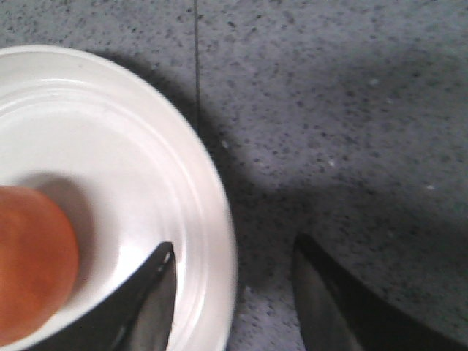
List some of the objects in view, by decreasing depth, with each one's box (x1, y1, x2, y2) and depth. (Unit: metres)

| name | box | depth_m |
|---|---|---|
| white plate | [0, 46, 236, 351] | 0.191 |
| orange round fruit | [0, 186, 78, 346] | 0.156 |

